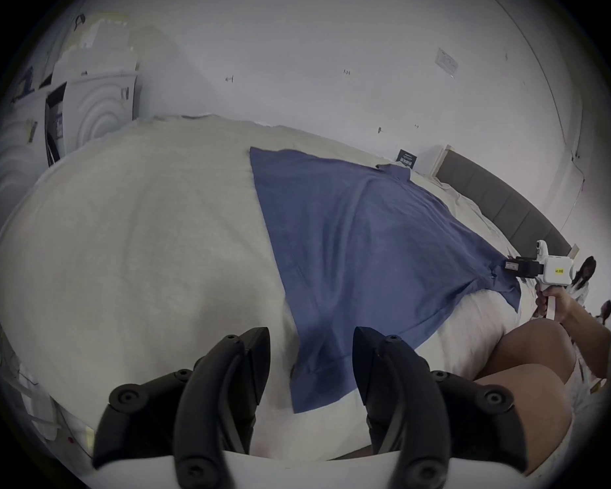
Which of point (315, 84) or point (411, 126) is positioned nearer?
point (315, 84)

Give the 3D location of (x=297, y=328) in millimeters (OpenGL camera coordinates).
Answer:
(-6, -67, -139)

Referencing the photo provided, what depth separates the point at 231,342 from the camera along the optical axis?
0.079 meters

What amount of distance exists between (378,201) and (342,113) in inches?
35.83

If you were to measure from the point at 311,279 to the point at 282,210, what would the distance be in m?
0.114

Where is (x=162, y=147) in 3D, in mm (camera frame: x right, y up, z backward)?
(-348, 236, -329)

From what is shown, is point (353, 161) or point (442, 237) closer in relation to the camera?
point (442, 237)

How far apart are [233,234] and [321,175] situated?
25.2 centimetres

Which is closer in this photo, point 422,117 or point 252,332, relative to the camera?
point 252,332

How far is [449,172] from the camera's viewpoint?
1019mm

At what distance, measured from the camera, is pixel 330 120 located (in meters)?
0.964

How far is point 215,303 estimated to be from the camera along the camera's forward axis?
13.4cm

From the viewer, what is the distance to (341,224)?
0.261 metres

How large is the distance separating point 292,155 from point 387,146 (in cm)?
100.9

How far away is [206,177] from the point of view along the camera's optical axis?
26.8 cm

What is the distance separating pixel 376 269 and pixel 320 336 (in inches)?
4.56

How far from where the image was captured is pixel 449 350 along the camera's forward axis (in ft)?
0.511

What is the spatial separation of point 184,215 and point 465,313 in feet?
1.359

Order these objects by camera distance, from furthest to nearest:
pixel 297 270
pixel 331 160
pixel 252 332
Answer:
pixel 331 160 → pixel 297 270 → pixel 252 332

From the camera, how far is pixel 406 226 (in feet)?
1.050

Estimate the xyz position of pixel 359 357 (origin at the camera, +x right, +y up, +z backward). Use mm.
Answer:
(32, -68, -96)

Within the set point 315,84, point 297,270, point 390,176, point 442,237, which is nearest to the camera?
point 297,270

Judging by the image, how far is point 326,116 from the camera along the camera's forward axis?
37.28 inches
